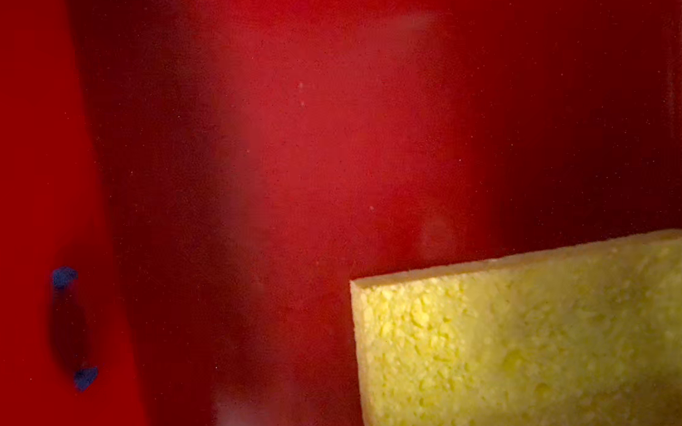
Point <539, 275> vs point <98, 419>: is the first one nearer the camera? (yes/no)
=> No
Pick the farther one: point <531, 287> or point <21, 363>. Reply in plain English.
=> Between point <531, 287> and point <21, 363>, the object deeper in the scene is point <531, 287>.
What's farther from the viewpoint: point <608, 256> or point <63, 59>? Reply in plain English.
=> Comparing point <63, 59> and point <608, 256>, the more distant object is point <608, 256>.
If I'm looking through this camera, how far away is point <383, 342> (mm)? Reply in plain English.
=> From the lens, point <383, 342> is about 115 mm away.
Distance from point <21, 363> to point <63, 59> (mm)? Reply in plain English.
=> Between point <63, 59> and point <21, 363>, the distance is 73 mm.
